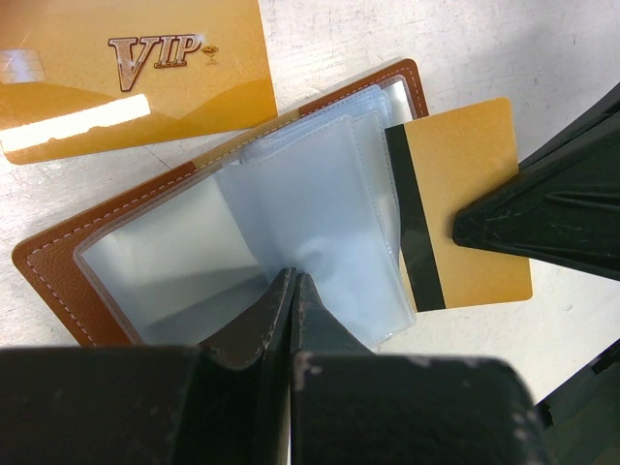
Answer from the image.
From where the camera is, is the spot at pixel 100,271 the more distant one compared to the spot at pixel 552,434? no
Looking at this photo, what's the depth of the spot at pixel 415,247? 6.2 inches
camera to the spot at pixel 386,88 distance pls 6.1 inches
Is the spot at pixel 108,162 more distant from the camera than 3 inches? yes
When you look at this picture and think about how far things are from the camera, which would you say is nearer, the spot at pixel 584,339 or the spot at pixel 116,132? the spot at pixel 116,132
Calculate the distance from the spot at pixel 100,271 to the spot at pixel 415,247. 4.6 inches
